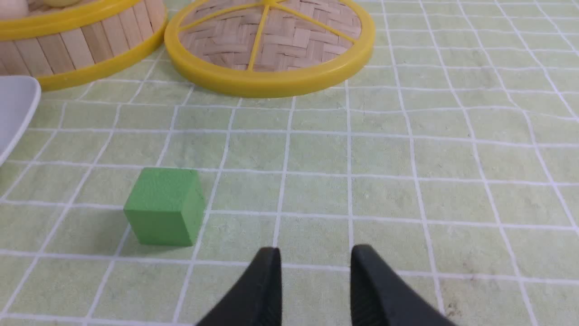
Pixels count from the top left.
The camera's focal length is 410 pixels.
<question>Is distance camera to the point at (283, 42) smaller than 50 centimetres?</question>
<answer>Yep.</answer>
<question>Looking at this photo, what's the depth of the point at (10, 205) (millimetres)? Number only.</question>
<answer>287</answer>
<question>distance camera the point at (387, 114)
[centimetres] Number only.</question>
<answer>35.0</answer>
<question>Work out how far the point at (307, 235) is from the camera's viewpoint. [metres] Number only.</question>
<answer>0.264</answer>
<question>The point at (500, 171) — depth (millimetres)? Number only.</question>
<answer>300</answer>
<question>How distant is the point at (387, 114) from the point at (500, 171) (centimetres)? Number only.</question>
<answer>9.9</answer>
